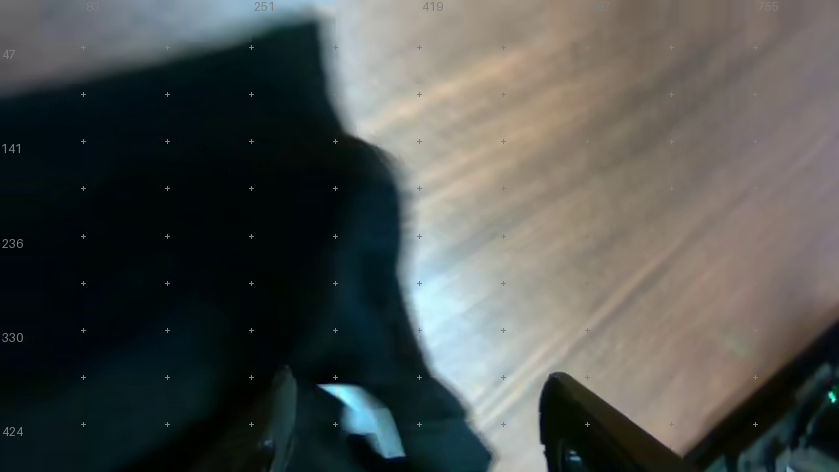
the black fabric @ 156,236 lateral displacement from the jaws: 97 millimeters left.
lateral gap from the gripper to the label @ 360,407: 29 millimeters left.
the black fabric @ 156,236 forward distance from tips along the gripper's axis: 70 millimeters.
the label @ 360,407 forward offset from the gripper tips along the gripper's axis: 83 millimeters.
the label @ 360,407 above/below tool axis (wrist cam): 98 millimeters down.
